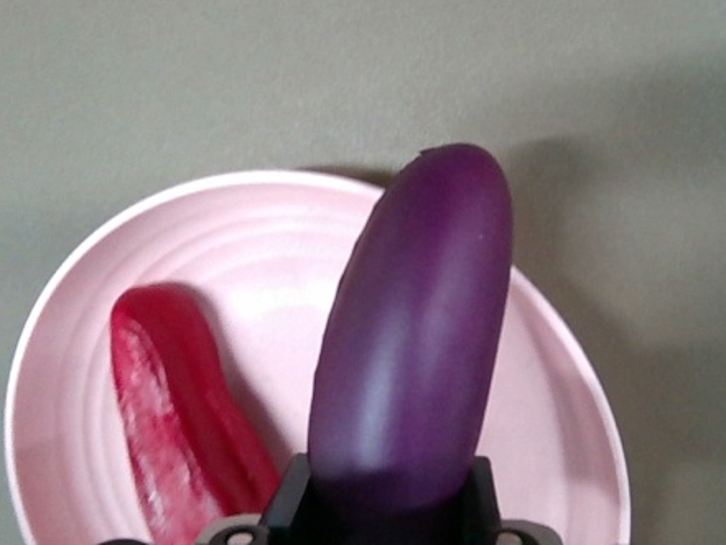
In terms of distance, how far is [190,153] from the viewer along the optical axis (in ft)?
0.692

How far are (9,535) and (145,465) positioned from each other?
0.372 feet

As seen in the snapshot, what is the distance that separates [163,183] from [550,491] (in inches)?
6.19

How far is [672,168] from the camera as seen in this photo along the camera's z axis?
17.0 centimetres

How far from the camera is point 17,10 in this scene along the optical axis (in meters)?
0.219

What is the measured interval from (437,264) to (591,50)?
3.55 inches

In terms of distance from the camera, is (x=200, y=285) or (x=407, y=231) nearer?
(x=407, y=231)

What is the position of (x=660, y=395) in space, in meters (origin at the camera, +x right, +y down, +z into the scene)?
(0.089, 0.037, 0.182)

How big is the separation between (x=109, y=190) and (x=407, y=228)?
0.133 metres

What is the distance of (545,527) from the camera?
0.401ft

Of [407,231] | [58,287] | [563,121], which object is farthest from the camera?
[58,287]

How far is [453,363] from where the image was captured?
123 mm

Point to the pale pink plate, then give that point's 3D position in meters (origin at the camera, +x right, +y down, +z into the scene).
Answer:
(557,419), at (0.057, 0.043, 0.183)

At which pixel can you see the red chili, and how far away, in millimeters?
(186, 419), 192 millimeters

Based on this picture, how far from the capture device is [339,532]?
133 mm

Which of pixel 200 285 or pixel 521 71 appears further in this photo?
pixel 200 285

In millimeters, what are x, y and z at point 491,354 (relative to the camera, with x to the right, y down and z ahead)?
(27, 17, 132)

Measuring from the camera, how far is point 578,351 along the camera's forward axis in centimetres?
16.7

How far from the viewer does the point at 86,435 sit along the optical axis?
227 millimetres

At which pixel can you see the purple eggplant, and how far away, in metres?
(410, 351), 0.122 metres
